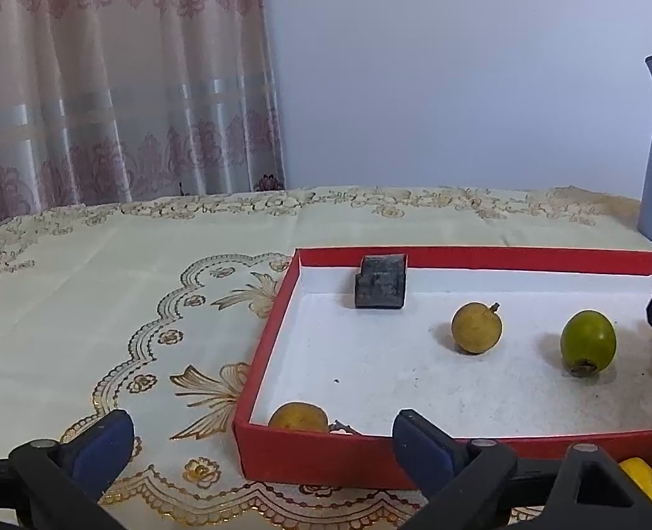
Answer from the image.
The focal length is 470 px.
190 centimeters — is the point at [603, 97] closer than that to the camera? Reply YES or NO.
YES
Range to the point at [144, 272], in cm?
The point at [144, 272] sits about 39.9 centimeters away.
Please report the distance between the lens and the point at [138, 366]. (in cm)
The depth is 26.7 centimeters.
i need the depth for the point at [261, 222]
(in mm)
502 millimeters from the camera.
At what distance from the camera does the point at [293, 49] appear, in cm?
It's roughly 122.7 centimeters from the lens.
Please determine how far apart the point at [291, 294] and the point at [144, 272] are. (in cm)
I'd say 16.6 centimeters.
